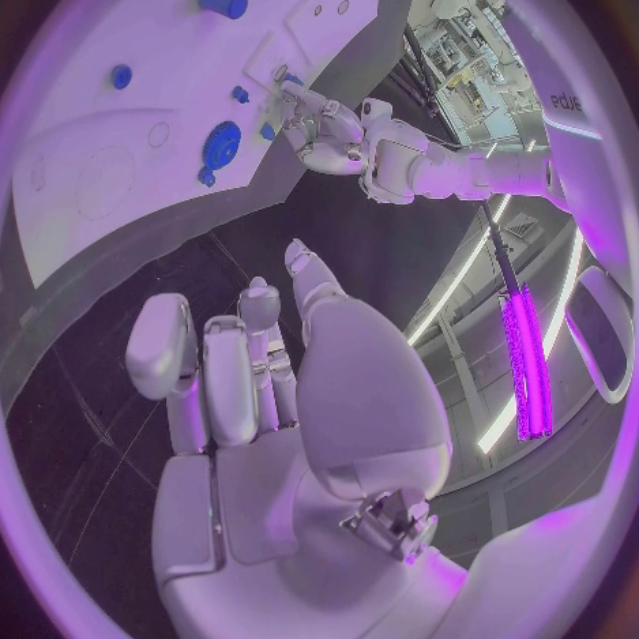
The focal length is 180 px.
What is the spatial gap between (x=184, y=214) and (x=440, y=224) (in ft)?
4.95

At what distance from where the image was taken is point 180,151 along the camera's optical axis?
0.14 metres

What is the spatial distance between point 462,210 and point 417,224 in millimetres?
500

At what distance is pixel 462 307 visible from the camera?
298.2 centimetres

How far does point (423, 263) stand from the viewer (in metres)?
1.21

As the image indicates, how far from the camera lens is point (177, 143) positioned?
12.6 centimetres

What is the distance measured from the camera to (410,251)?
1.17 meters

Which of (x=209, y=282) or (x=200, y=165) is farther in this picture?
(x=209, y=282)

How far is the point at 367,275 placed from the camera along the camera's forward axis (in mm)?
1175

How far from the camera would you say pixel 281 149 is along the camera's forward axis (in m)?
0.36

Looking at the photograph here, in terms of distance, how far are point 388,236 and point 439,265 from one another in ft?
1.64

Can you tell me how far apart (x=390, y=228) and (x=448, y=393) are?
240.0cm

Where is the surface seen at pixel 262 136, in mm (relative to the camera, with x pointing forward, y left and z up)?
(260, 100, 265)

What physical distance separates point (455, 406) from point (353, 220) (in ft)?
8.96

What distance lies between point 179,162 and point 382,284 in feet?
4.00

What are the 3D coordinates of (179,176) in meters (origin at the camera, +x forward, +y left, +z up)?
(0.163, 0.176, 0.146)

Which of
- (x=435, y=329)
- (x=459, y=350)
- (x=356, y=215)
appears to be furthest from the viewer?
(x=435, y=329)

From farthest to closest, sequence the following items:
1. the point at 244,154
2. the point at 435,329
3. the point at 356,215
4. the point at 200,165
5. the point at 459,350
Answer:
the point at 435,329, the point at 459,350, the point at 356,215, the point at 244,154, the point at 200,165

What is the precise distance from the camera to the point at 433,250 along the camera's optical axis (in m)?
1.19

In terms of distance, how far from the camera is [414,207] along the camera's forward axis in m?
1.07

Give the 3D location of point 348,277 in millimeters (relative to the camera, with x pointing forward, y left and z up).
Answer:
(1157, -183, 215)

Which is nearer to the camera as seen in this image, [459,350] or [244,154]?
[244,154]

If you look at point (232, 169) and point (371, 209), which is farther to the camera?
point (371, 209)
